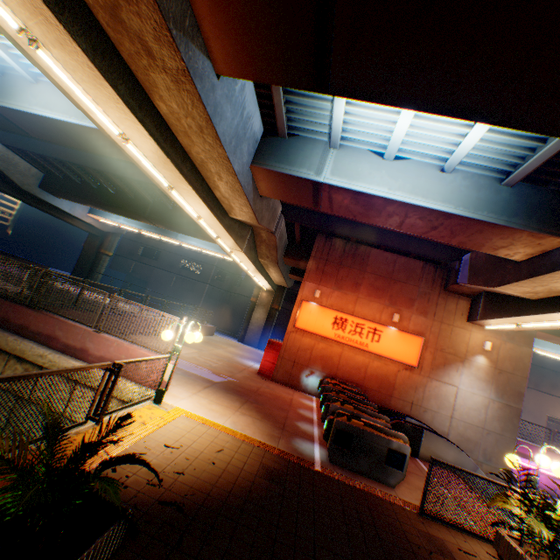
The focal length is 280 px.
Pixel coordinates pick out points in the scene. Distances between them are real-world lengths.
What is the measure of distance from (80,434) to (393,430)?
7.07m

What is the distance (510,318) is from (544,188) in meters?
5.87

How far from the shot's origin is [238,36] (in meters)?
5.18

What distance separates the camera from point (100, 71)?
511 cm

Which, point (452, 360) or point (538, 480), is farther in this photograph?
point (538, 480)

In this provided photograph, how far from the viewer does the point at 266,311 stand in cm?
2956

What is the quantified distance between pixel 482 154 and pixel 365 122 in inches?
133

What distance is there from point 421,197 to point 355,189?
1.98 metres

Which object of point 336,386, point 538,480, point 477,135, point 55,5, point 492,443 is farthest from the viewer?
point 538,480

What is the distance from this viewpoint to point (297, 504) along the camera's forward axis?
499 cm

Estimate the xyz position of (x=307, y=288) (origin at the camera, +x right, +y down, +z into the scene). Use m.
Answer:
(1.59, 0.48, 16.12)

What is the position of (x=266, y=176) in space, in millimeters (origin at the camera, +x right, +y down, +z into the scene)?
(-475, -3631, 9805)

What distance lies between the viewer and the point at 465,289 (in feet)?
47.5

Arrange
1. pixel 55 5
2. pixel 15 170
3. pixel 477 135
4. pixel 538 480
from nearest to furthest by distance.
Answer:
pixel 55 5 → pixel 477 135 → pixel 538 480 → pixel 15 170

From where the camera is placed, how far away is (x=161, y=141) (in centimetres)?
712

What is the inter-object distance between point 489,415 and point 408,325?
5636mm

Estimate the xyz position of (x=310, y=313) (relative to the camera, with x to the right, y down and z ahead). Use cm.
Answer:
(169, 188, 1563)

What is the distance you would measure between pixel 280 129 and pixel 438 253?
38.2 feet

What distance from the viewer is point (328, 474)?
6.48m

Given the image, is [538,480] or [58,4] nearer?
[58,4]

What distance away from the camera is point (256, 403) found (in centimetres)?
1010

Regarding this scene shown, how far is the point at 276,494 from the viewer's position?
506cm
